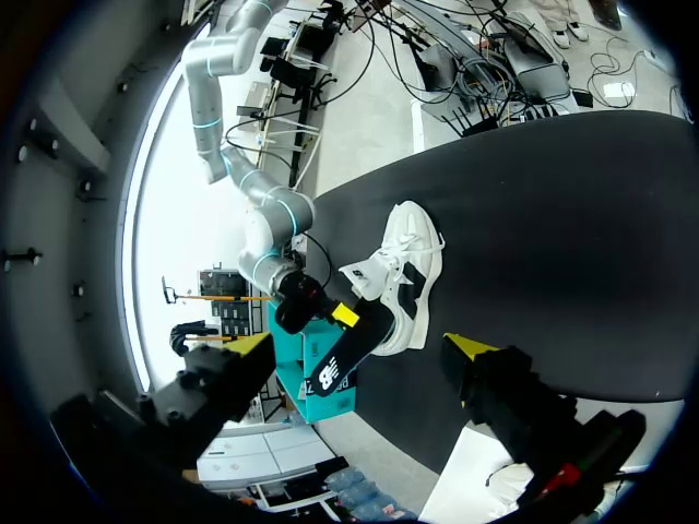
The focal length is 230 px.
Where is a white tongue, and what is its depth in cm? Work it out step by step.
Position in the image: (367, 275)
Endpoints: (358, 262), (380, 295)
Apparent span = √((380 - 358)² + (295 - 262)²) = 40 px
Real span ≈ 6.3 cm
Distance from the camera = focal length × real span / apparent span = 230 × 6.3 / 40 = 36.2 cm
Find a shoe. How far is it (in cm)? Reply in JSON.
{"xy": [401, 272], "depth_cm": 37.6}
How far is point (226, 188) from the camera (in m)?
2.798
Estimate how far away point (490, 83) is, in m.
0.722
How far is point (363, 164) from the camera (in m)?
1.954
